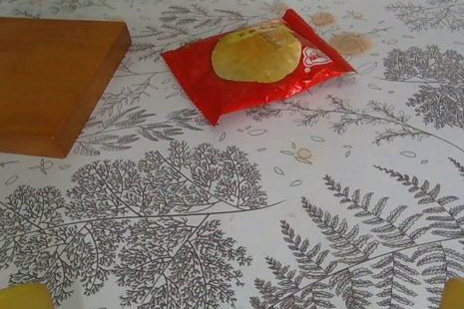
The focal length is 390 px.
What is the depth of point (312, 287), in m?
0.17
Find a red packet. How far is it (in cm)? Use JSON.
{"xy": [264, 63], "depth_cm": 24.9}
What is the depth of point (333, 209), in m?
0.20
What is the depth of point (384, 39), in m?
0.30
